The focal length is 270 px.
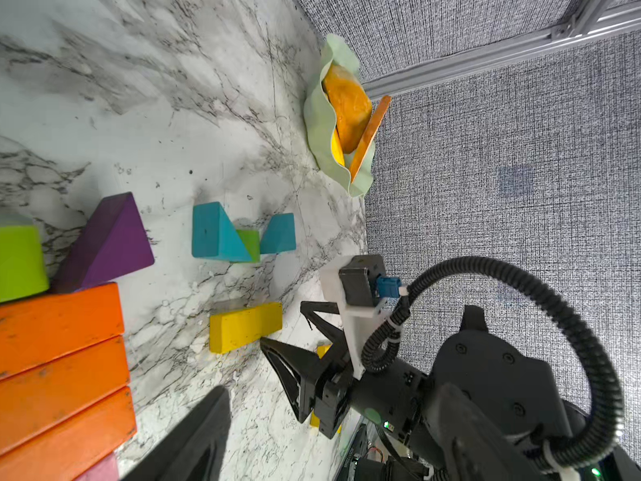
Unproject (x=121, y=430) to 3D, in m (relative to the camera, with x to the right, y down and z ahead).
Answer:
(-0.111, 0.099, 0.152)

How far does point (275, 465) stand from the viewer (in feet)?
0.982

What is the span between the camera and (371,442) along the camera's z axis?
0.553 meters

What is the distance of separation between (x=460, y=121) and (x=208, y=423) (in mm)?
727

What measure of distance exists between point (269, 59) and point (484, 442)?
374 millimetres

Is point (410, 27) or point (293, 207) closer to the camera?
point (293, 207)

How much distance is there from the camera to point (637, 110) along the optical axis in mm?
504

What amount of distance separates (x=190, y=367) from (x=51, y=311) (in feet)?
0.344

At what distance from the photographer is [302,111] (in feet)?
1.300

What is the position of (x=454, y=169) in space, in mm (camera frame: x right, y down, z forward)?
(321, -158, 636)

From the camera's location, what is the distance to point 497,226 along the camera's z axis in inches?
23.75

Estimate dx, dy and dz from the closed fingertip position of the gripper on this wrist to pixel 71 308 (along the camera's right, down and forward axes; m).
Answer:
(-0.126, -0.021, 0.041)

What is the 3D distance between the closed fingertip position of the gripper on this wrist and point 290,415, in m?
0.285

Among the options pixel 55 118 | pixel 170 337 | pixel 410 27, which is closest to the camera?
pixel 55 118

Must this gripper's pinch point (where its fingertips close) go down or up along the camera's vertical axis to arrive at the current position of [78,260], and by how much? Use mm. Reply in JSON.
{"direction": "up", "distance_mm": 43}

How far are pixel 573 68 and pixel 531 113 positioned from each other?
0.334 feet

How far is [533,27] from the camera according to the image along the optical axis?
1.745 feet

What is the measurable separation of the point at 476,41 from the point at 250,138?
57.0 centimetres

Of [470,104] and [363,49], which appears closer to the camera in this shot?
[363,49]

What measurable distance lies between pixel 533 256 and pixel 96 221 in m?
0.731

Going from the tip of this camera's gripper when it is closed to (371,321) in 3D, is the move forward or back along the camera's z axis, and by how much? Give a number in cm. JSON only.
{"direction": "forward", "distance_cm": 10.2}

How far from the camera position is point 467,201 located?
62.6 centimetres

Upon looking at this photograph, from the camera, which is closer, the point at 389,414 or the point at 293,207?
the point at 389,414

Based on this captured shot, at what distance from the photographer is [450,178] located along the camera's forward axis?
0.640 metres

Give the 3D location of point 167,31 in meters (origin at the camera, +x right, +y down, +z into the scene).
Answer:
(-0.113, -0.145, 0.206)

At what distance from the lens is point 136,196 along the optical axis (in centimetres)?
18.0

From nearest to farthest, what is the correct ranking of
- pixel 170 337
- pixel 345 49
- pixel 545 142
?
1. pixel 170 337
2. pixel 345 49
3. pixel 545 142
